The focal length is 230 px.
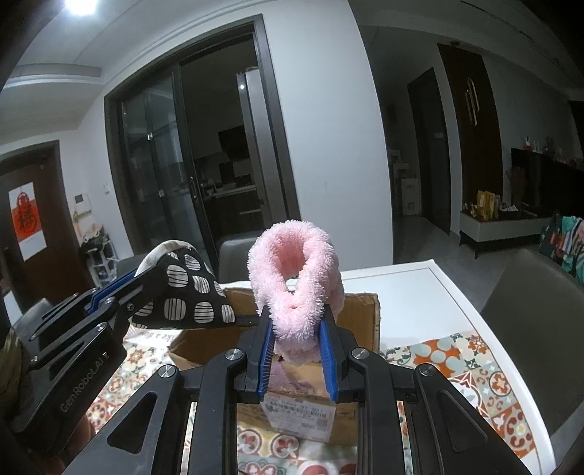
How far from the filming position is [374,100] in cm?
106.8

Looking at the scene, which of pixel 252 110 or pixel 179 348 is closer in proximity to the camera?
pixel 179 348

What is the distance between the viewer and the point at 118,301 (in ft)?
0.315

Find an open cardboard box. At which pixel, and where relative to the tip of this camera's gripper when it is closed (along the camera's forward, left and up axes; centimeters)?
(361, 311), offset (14.2, -8.4, -3.9)

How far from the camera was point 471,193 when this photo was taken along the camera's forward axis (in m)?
1.824

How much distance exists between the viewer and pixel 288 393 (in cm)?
15.9

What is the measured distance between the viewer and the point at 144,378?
338mm

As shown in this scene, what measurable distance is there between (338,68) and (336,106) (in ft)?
0.870

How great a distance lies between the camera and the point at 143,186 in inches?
61.76

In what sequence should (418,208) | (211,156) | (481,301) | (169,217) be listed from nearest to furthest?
1. (481,301)
2. (169,217)
3. (418,208)
4. (211,156)

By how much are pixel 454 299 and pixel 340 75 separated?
1.319 meters

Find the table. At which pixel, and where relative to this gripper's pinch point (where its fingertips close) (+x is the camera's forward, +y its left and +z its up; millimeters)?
[420, 289], offset (347, -298, -53)

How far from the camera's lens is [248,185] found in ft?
11.334

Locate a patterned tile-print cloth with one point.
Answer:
(475,362)

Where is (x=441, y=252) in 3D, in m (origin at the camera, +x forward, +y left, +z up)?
(2.010, -1.533, -0.009)

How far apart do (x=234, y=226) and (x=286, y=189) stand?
7.599 ft

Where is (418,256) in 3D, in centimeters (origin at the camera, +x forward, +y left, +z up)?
(205.5, -124.9, -5.0)

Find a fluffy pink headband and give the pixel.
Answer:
(296, 270)

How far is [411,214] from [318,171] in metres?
2.537

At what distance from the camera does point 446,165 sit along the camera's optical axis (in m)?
2.104

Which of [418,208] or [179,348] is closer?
[179,348]
